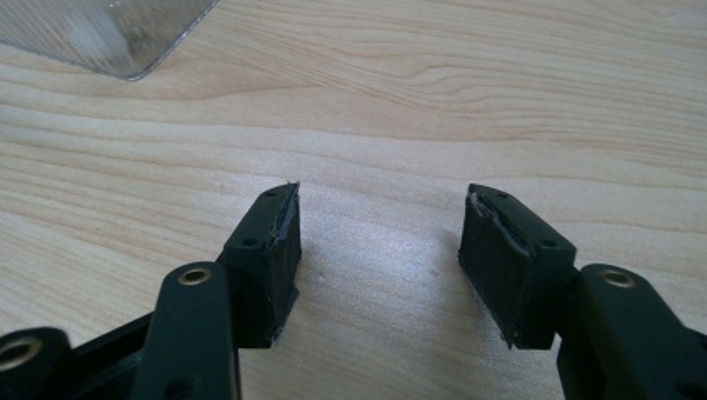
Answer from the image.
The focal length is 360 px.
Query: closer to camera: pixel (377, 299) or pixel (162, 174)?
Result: pixel (377, 299)
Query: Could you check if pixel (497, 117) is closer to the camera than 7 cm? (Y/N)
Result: N
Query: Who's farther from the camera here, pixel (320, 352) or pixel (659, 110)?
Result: pixel (659, 110)
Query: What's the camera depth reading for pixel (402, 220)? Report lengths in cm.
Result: 11.5 cm
